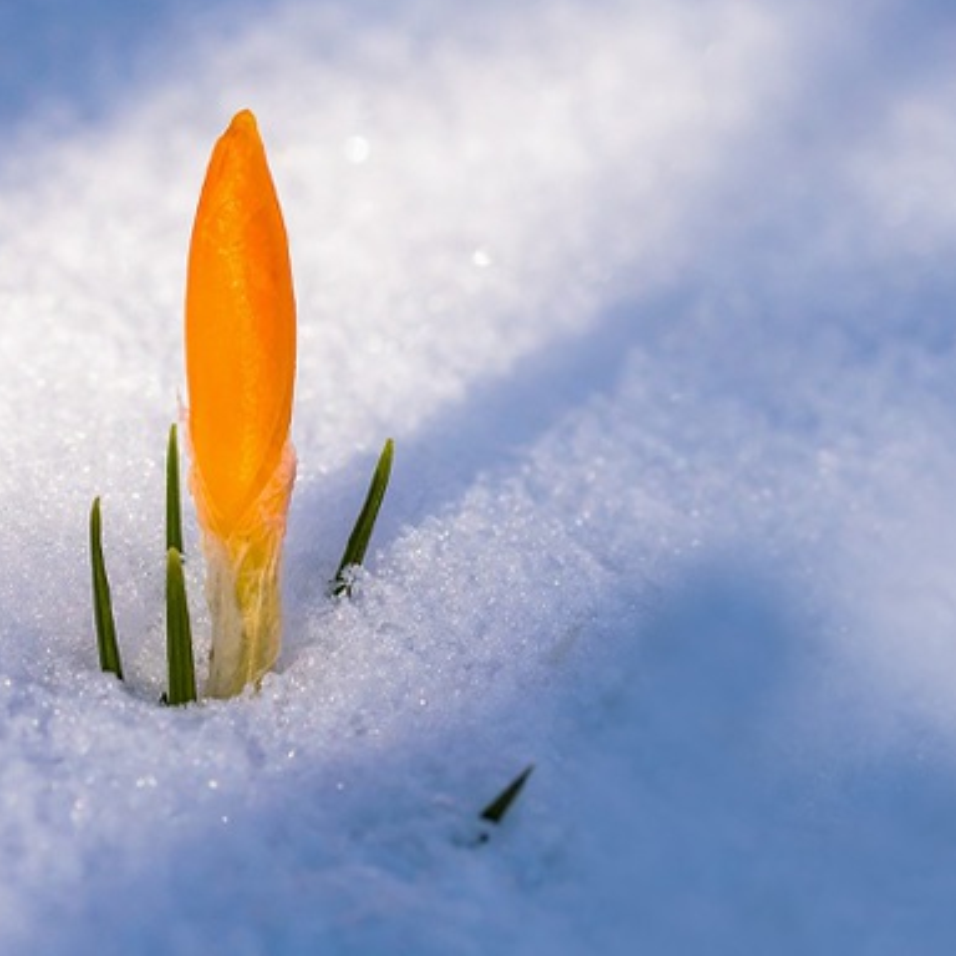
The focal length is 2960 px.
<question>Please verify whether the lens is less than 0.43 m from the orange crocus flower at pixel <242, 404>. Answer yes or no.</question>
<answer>Yes</answer>
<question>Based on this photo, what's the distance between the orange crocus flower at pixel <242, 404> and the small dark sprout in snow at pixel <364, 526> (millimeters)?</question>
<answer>Best guess: 37 mm.</answer>
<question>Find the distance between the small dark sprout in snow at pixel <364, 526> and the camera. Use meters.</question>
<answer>Estimated at 0.328 m.</answer>
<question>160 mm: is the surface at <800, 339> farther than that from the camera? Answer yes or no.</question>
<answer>Yes</answer>
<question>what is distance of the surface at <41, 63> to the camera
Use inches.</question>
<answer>It's roughly 15.2 in from the lens.</answer>
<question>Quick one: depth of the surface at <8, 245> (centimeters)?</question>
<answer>Close to 37.2 cm.</answer>
